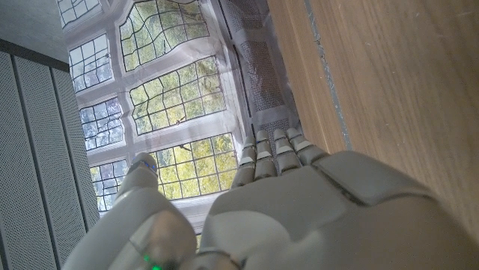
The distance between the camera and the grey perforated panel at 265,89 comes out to 52.1 centimetres.
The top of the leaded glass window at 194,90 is 53.0 centimetres above the work surface.
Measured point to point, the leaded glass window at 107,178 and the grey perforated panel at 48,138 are 94.8 centimetres apart.
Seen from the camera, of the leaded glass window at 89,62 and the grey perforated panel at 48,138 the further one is the grey perforated panel.
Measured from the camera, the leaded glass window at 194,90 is 53.2 centimetres away.
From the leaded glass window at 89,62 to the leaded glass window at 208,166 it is 62.0 centimetres.
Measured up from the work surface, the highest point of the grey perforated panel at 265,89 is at 11.2 centimetres.
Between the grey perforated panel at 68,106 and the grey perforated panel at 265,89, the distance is 162.6 centimetres.
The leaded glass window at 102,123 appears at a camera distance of 66.3 centimetres.
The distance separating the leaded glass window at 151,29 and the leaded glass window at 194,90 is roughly 24.0 centimetres.
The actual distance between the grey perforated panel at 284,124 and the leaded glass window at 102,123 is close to 69.8 centimetres.
